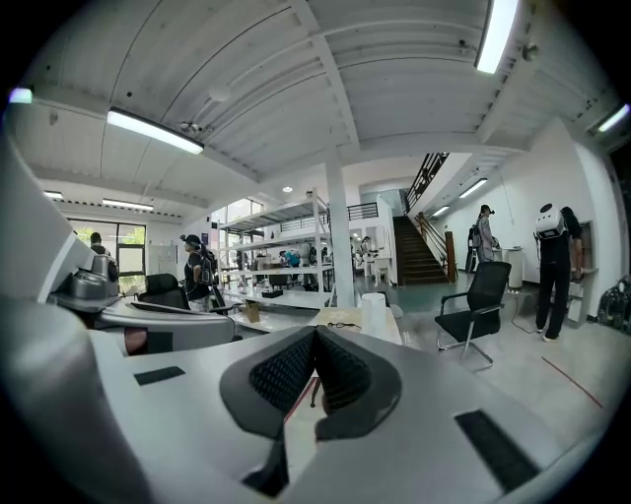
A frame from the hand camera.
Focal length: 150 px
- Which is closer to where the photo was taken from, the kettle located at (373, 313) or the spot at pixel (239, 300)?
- the kettle located at (373, 313)
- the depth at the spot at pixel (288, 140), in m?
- 1.842 meters
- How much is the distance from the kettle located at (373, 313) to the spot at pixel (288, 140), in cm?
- 236.7 centimeters
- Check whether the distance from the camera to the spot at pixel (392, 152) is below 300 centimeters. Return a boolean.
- true
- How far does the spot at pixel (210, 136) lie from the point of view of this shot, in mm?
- 1452 millimeters
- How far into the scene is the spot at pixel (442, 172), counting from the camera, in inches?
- 102.5 inches
